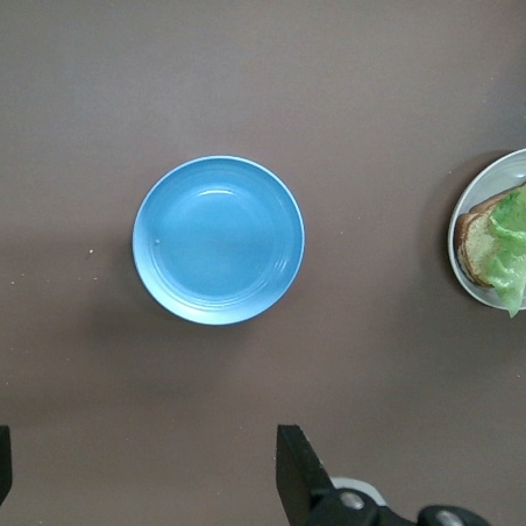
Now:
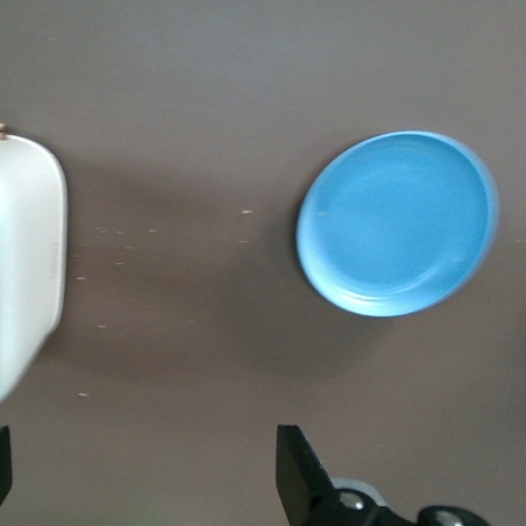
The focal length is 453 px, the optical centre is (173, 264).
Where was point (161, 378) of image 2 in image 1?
[54, 419]
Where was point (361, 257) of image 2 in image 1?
[202, 273]
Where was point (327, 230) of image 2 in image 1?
[165, 255]
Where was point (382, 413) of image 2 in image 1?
[269, 415]
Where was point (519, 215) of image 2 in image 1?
[331, 211]
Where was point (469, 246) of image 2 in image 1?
[291, 245]
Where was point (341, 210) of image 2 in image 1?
[172, 234]
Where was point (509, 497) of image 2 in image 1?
[412, 474]
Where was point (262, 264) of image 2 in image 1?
[118, 295]
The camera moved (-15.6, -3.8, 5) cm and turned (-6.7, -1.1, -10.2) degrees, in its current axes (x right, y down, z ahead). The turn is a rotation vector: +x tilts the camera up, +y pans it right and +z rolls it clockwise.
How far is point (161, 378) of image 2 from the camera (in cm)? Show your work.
Match in image 1: (54, 419)
Lens distortion: small
Without the rotation = (54, 419) rotated by (6.7, 1.1, 10.2) degrees = (47, 340)
Shift in x = 47 - 161 = -114 px
Pixels from centre = 47 - 173 = -126 px
Depth = (focal length · move right - pixels from centre · move ahead) / shift = (453 · (-15.6) - (-126) · 5) / (-114) = (-7066.8 - (-630)) / (-114) = -6436.8 / (-114) = 56.5 cm
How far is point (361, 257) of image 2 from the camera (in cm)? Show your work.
Match in image 1: (202, 273)
Lens distortion: small
Without the rotation = (202, 273) rotated by (6.7, 1.1, 10.2) degrees = (213, 226)
Shift in x = 213 - 361 = -148 px
Pixels from centre = 213 - 173 = 40 px
Depth = (focal length · move right - pixels from centre · move ahead) / shift = (453 · (-15.6) - 40 · 5) / (-148) = (-7066.8 - 200) / (-148) = -7266.8 / (-148) = 49.1 cm
